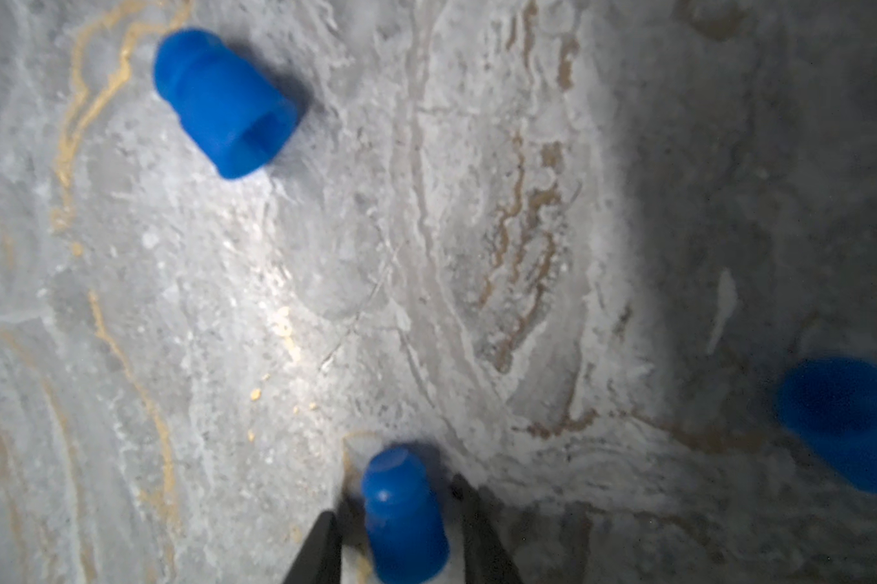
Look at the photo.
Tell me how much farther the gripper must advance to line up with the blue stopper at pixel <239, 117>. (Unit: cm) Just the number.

0.6

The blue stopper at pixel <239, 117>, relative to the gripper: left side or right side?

left

